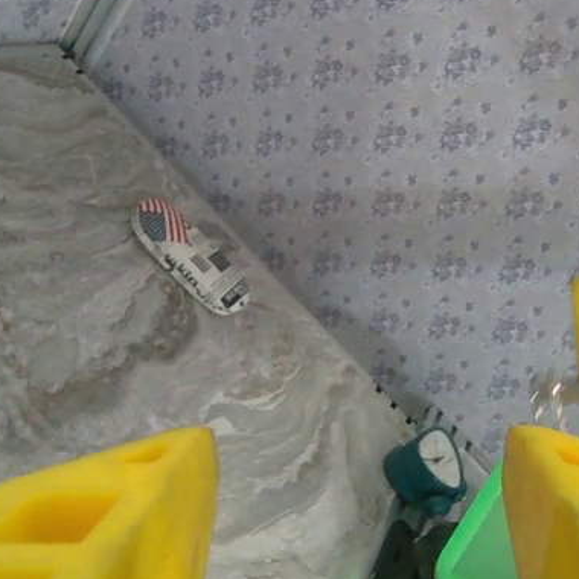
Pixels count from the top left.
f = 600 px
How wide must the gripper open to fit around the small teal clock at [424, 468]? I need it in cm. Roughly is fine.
9 cm
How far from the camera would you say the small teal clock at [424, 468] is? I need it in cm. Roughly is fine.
67 cm
